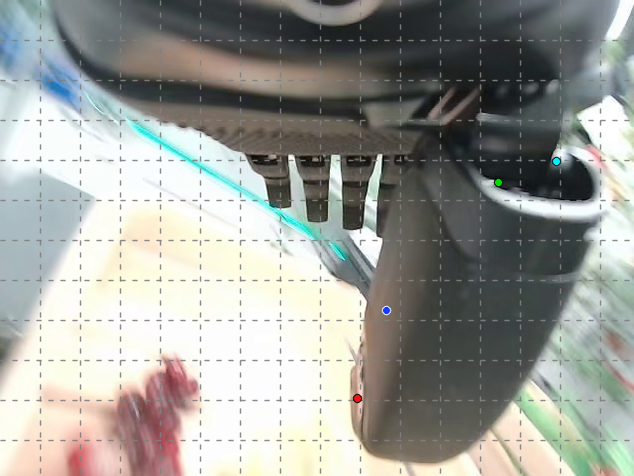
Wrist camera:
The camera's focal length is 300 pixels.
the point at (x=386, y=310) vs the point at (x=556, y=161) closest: the point at (x=556, y=161)
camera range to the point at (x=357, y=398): 10 cm
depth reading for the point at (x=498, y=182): 6 cm
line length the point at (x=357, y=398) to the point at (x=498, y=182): 8 cm
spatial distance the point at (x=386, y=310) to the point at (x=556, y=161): 5 cm
